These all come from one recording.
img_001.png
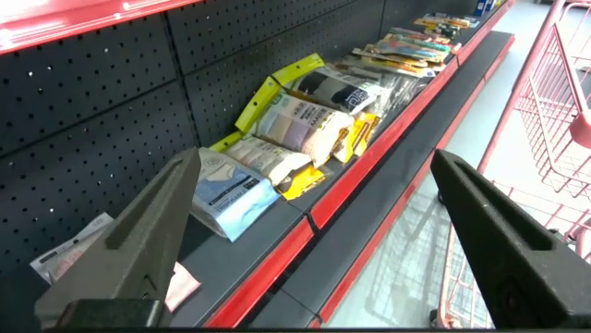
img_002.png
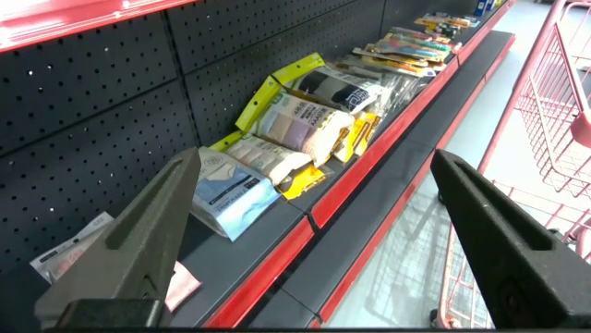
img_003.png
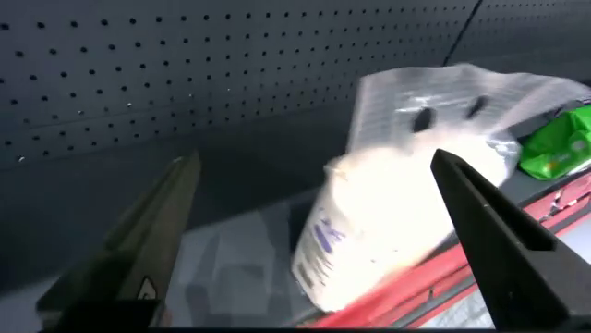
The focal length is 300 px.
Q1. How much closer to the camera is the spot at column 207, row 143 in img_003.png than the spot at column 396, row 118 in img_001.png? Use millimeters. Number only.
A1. 321

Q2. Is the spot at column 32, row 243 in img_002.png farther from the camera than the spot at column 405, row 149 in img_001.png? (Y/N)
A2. N

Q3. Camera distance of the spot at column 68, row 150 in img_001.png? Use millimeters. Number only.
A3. 484

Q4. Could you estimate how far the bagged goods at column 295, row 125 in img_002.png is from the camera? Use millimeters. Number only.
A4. 639

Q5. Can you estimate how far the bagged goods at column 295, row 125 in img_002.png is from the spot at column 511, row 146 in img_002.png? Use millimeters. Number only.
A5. 1445

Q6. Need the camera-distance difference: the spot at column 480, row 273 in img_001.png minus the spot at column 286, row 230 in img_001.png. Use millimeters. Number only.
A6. -420

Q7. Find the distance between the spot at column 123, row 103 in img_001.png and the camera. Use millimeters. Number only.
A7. 524

